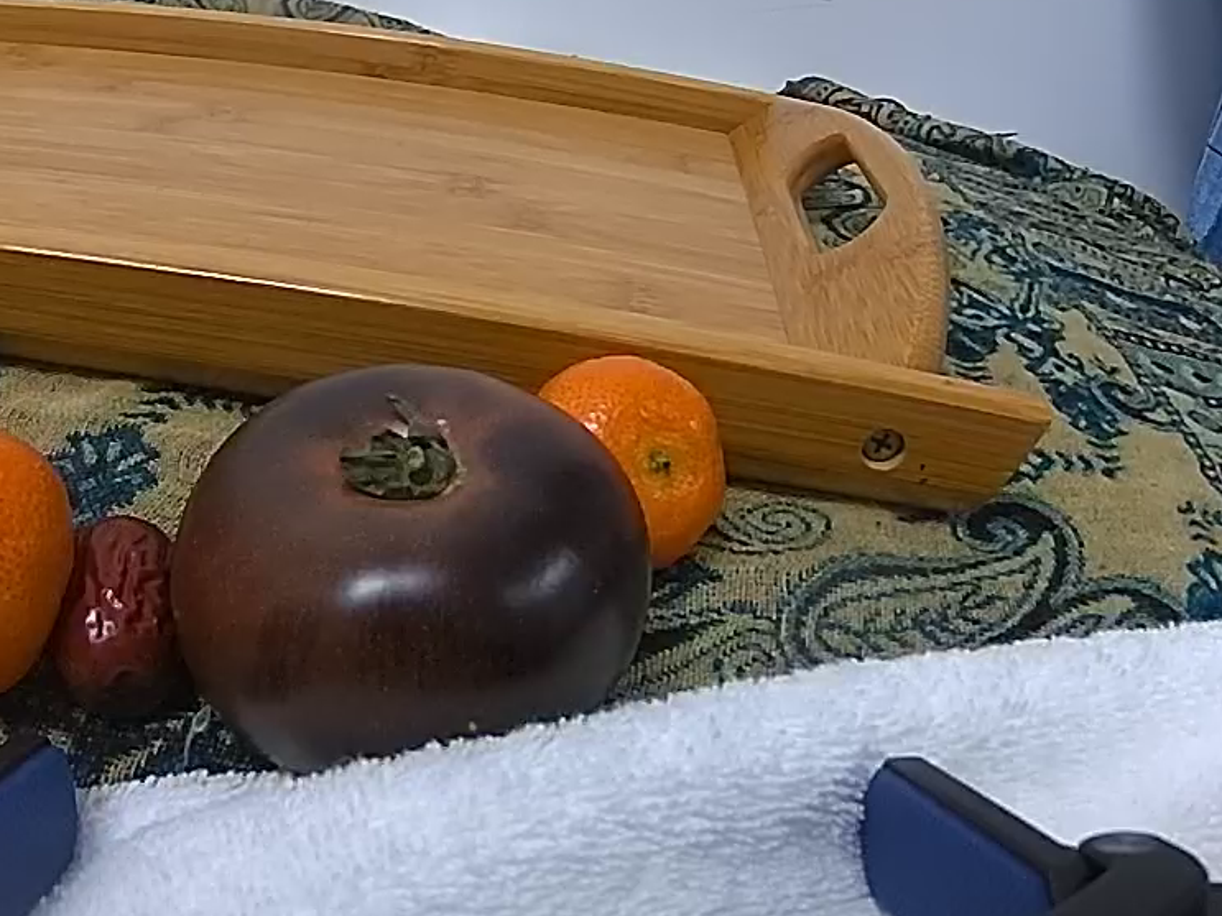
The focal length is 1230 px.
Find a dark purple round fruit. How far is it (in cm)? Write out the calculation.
Pixel: (405, 555)
Opposite edges: (173, 602), (639, 509)
Apparent size = √((639 − 173)² + (602 − 509)²) = 475 px
Physical size ≈ 6.3 cm
Distance = focal length × physical size / apparent size = 1230 × 6.3 / 475 = 16.3 cm
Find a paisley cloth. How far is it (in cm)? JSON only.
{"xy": [1209, 472], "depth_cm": 27.0}
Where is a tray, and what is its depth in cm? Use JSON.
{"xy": [204, 198], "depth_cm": 30.8}
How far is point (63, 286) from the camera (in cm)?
22.6
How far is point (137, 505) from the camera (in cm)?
20.6
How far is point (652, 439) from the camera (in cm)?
19.6
